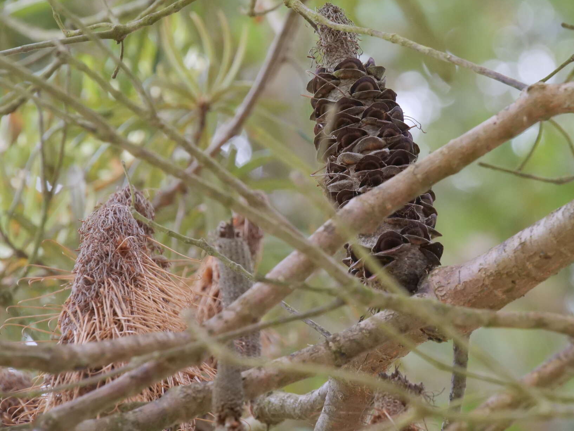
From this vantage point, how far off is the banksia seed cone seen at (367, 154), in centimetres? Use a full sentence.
The distance between the lens and the banksia seed cone seen at (367, 154) is 54.1 centimetres.

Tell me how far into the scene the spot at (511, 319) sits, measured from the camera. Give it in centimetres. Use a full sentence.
The spot at (511, 319) sits 40.5 centimetres from the camera.

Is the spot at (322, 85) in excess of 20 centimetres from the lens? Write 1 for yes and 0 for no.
1

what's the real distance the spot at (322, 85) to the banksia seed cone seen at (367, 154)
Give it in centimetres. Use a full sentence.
The distance of the spot at (322, 85) from the banksia seed cone seen at (367, 154) is about 5.3 centimetres.

